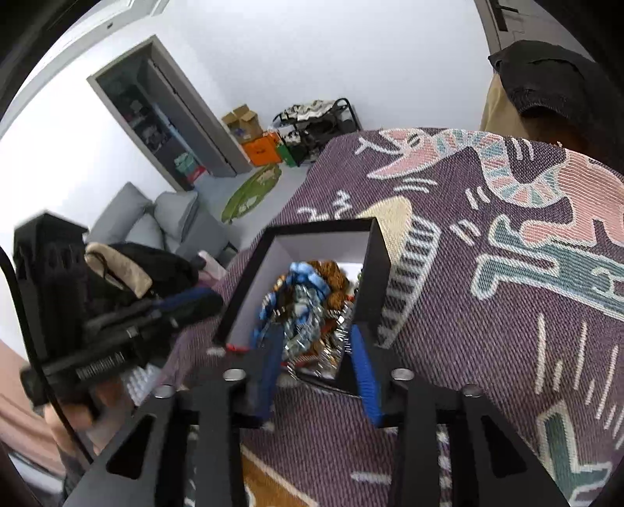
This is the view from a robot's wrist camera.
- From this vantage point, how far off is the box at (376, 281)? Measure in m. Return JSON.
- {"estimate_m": 0.165}
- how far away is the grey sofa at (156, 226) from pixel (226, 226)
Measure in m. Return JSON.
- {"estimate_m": 0.654}
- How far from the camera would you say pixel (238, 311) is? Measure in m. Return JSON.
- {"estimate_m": 0.184}
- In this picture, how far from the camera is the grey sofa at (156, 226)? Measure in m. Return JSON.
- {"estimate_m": 1.400}
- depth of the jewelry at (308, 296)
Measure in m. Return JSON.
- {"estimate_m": 0.188}
